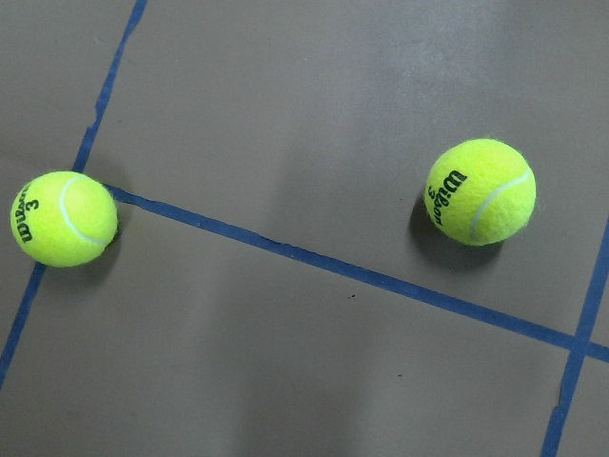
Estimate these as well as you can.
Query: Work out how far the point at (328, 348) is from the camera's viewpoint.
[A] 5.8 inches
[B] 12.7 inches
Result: B
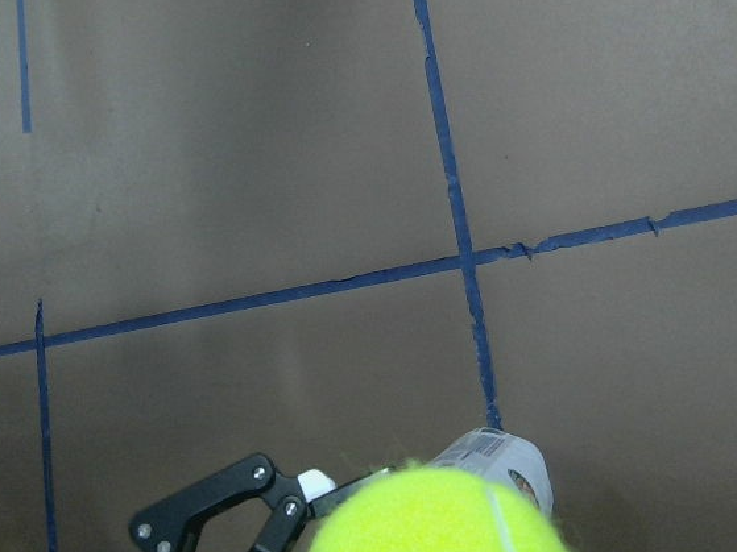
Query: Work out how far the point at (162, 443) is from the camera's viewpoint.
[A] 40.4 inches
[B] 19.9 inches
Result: B
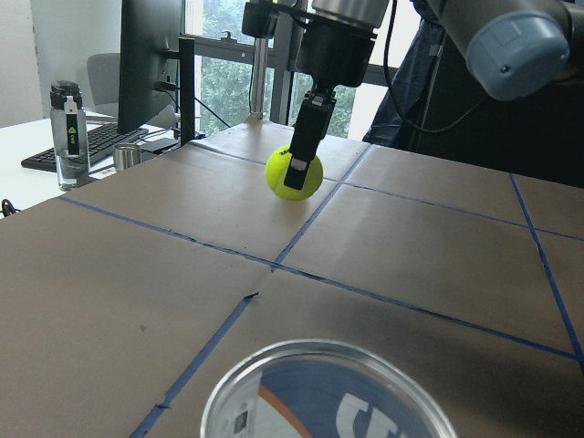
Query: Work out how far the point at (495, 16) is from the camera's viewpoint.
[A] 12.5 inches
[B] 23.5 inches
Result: A
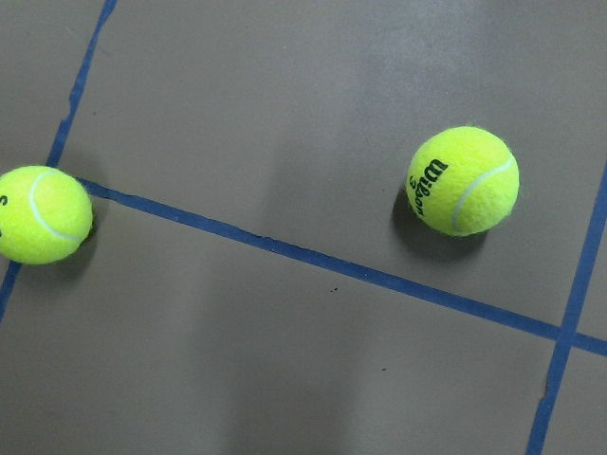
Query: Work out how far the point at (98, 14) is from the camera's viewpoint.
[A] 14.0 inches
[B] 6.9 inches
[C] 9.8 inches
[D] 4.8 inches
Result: A
